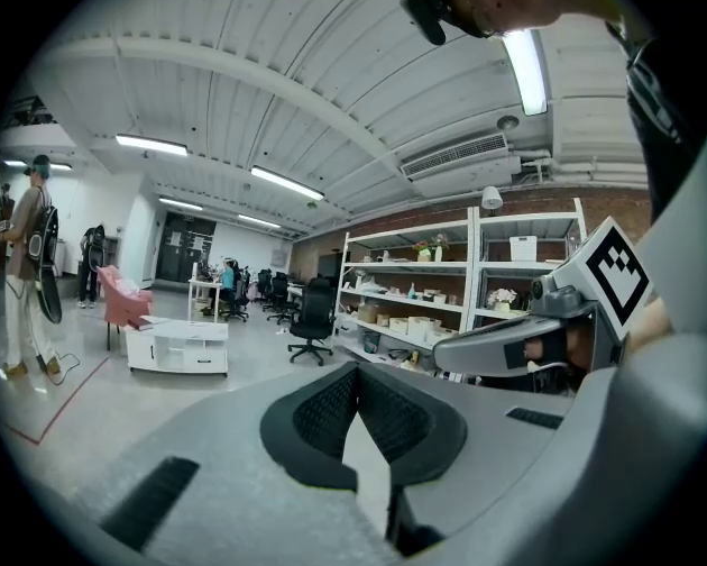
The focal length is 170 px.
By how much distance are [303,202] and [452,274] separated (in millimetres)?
3417

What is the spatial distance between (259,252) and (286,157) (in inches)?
152.59

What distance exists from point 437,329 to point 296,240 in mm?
5579

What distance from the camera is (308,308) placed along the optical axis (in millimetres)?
2510

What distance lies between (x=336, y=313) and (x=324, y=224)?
3.421 metres

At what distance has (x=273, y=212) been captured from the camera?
468.4cm

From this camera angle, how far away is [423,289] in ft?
7.977

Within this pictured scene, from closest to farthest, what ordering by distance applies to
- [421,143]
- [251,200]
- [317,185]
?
[421,143] → [317,185] → [251,200]

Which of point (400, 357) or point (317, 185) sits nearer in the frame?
point (400, 357)

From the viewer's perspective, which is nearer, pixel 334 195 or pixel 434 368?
pixel 434 368

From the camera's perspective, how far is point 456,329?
2.003m

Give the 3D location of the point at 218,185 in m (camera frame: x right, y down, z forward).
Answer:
(-3.226, -2.286, 3.052)

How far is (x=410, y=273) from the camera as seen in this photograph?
2.619 m

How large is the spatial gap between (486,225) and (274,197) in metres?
4.259

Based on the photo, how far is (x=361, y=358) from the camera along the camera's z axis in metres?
2.490

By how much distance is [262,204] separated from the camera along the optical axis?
4124mm

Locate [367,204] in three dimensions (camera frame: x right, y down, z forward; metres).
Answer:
(0.313, -1.754, 3.578)

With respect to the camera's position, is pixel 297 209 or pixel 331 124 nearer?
pixel 331 124

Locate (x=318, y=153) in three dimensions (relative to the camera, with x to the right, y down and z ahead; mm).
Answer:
(-526, -1906, 2093)

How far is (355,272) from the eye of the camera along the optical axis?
9.774 ft

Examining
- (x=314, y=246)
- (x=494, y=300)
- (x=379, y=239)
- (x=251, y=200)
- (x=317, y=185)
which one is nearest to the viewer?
(x=494, y=300)

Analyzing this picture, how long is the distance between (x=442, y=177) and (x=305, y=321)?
2.760 metres

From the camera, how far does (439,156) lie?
156.3cm
